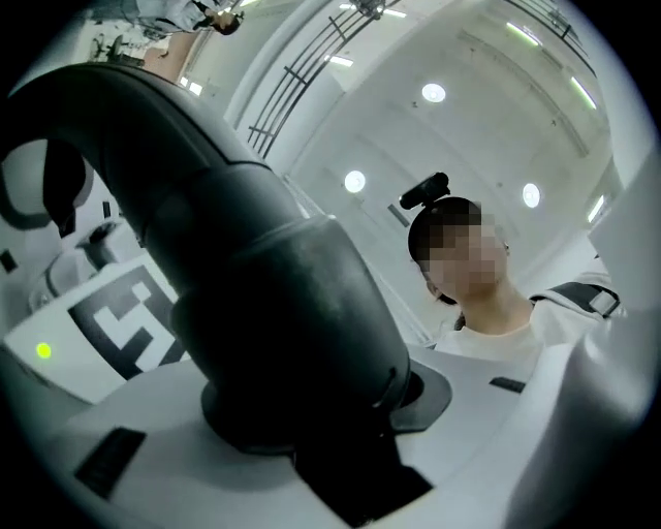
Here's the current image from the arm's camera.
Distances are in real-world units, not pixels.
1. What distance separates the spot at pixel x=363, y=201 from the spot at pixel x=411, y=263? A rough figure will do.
They're about 219 cm apart.
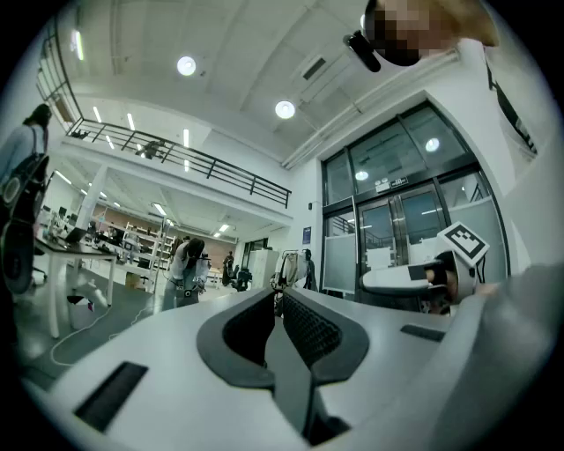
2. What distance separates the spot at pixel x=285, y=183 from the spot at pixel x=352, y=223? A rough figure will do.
They're about 288 cm apart.
